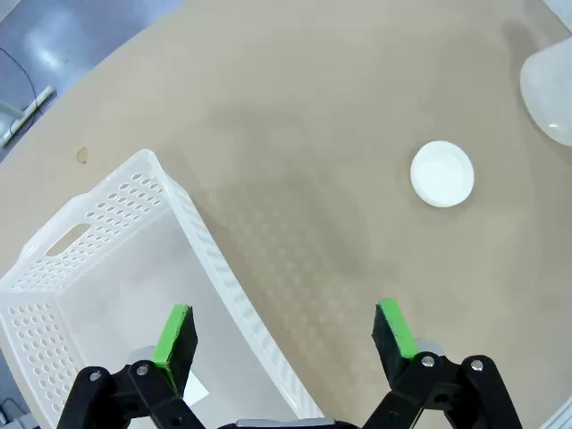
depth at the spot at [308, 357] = 240 millimeters.
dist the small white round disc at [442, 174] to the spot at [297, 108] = 134 millimeters.
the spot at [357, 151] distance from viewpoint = 256 millimeters.
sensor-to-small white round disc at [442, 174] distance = 238 millimeters.
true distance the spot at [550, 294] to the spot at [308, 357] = 233 millimeters.
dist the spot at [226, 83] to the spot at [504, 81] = 276 millimeters.
